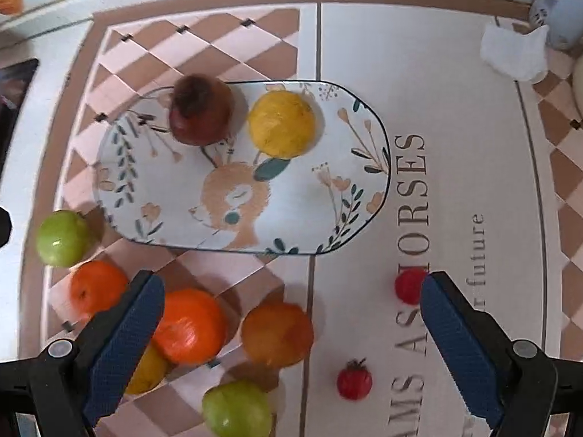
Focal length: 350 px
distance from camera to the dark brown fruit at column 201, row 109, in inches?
11.0
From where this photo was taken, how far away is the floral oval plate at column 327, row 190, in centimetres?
30.7
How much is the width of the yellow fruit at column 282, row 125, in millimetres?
56
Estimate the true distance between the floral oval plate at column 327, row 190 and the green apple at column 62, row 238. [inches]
10.0
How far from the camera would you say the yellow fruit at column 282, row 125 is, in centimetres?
27.7
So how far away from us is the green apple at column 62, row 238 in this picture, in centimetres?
28.1
